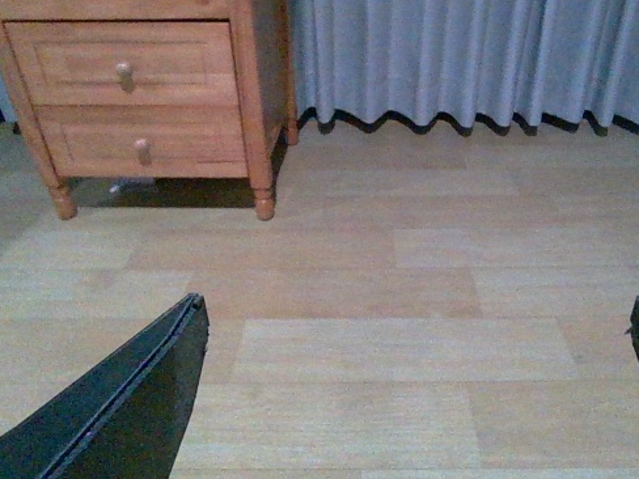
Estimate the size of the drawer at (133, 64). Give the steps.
True span ≈ 35.9 cm
Edge pixels: (18, 64), (232, 64)
Span in the image = 232 - 18 = 214 px
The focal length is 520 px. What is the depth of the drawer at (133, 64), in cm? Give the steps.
Distance from the camera = focal length * true span / span in the image = 520 * 35.9 / 214 = 87.2 cm
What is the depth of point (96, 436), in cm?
6.7
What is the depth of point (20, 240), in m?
1.017
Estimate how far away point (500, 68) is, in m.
1.295
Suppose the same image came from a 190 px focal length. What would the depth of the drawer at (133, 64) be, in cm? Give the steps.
Distance from the camera = focal length * true span / span in the image = 190 * 35.9 / 214 = 31.9 cm
